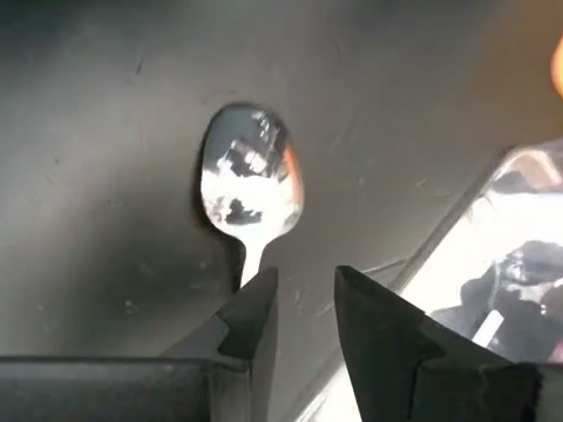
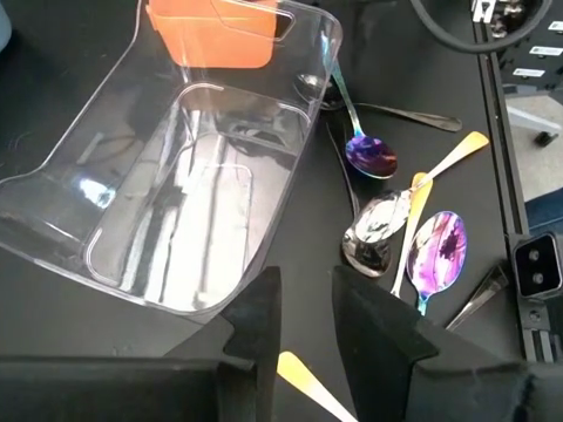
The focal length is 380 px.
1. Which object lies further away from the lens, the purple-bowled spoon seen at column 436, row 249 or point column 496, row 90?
point column 496, row 90
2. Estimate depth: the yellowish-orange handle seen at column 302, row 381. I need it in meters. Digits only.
0.289
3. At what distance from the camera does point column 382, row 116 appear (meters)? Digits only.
0.398
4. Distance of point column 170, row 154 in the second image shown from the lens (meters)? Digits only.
0.375
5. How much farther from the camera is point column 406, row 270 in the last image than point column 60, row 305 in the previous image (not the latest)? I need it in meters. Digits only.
0.190
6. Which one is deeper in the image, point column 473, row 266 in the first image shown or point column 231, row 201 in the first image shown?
point column 473, row 266 in the first image shown
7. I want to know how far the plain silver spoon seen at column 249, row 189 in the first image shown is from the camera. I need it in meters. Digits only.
0.152
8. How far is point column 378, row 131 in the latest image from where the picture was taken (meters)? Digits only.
0.389
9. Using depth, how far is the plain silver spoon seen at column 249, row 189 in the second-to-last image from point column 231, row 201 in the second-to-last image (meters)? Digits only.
0.008
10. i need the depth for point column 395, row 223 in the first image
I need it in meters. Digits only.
0.192
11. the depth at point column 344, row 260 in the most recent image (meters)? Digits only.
0.333
